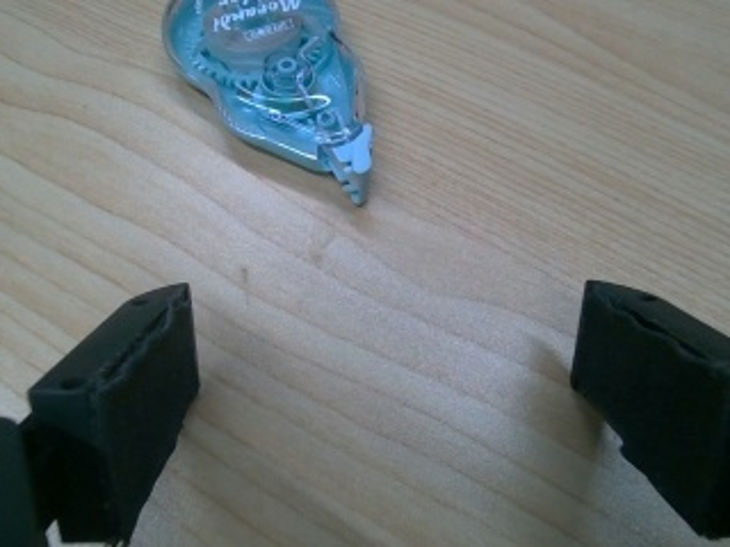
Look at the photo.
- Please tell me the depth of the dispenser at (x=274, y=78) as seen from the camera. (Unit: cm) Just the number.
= 13.1
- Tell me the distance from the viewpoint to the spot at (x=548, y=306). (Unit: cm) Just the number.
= 11.4
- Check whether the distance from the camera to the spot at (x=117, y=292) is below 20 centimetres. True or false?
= true
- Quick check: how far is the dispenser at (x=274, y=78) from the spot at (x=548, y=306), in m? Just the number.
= 0.090
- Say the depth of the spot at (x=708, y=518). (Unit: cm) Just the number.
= 6.4
